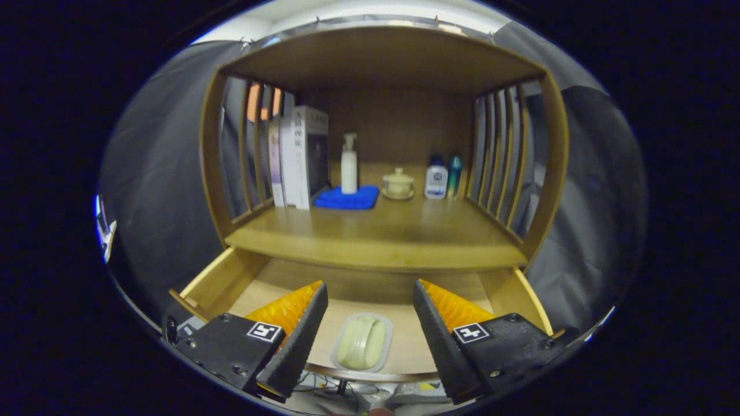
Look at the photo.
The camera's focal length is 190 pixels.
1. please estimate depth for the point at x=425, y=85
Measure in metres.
Around 0.364 m.
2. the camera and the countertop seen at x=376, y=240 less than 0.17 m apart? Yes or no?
No.
